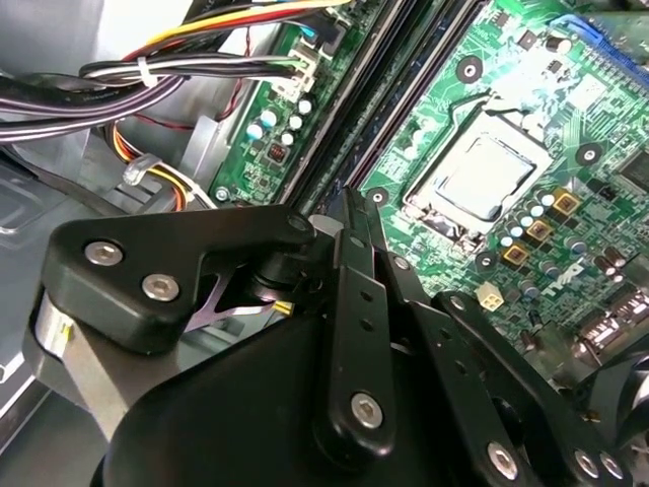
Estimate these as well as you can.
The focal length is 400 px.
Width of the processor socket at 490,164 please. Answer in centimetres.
approx. 5.6 cm

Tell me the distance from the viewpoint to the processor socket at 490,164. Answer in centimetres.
approx. 19.9 cm

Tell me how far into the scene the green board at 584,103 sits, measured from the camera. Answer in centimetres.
approx. 18.6 cm

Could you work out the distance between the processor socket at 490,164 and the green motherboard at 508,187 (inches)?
approx. 0.6 in

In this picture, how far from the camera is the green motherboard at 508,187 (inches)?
approx. 8.0 in

